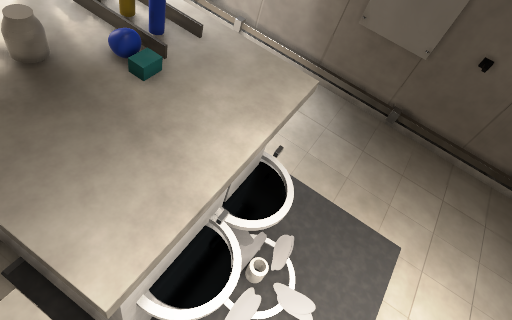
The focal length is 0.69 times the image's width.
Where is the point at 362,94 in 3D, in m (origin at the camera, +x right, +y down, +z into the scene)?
(0.791, -0.487, 2.632)

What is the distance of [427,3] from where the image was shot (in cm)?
209.4

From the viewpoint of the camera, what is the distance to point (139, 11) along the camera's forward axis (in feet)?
4.086

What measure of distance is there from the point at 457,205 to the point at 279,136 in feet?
4.128

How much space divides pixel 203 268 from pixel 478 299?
5.282 feet

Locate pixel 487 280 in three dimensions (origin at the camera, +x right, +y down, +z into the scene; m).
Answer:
(1.323, 0.689, 2.024)

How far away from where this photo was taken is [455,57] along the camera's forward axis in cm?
219.9

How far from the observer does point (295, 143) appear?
7.620 ft

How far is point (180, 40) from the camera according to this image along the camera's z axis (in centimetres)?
120.1

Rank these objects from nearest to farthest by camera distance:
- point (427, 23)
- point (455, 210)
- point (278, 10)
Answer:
point (427, 23), point (455, 210), point (278, 10)

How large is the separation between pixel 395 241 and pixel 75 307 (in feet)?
5.417

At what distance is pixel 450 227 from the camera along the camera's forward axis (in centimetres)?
220.2

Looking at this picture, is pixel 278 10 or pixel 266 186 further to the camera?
pixel 278 10

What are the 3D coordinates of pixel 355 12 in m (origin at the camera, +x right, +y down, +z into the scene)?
(0.663, -0.982, 2.359)

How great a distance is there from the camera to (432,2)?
2078 mm

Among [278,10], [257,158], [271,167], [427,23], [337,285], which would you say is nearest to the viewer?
[257,158]

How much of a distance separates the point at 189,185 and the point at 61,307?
3.248 ft

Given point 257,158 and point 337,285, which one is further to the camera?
point 337,285

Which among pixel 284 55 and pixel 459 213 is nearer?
pixel 459 213

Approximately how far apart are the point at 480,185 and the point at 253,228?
6.464 feet

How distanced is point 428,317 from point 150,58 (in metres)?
1.783

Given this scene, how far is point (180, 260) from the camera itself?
1.226 m

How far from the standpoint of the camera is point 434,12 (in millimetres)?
2102
